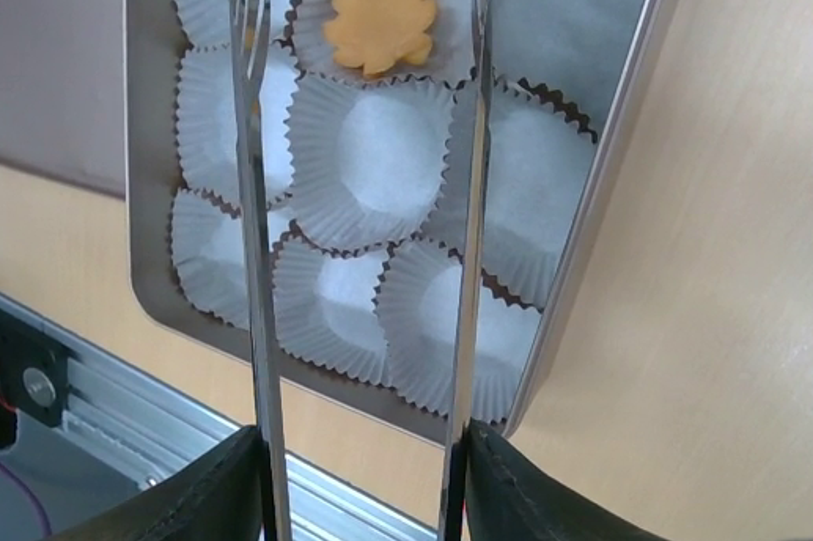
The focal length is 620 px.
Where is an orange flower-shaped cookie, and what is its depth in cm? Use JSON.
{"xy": [381, 22], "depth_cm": 22.9}
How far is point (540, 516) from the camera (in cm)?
8.7
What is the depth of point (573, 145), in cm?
22.1
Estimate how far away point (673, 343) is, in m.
0.243
